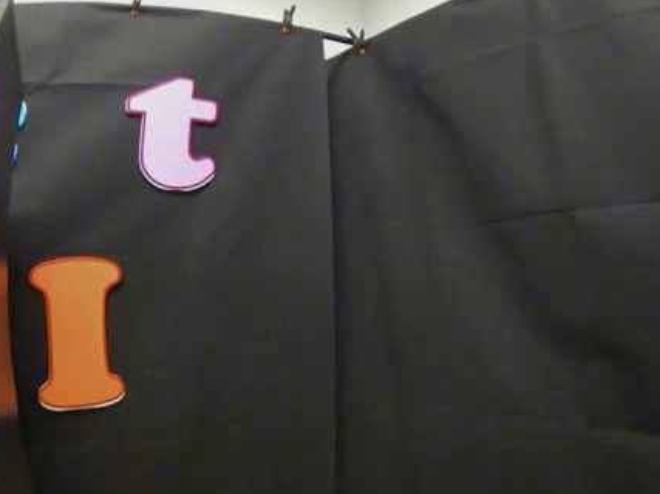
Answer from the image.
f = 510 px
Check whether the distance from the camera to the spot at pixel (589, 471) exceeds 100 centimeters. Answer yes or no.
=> No.
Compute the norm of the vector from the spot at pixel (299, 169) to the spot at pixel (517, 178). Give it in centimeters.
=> Roughly 49.6 centimeters.
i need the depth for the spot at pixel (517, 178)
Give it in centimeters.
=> Roughly 76.7 centimeters.
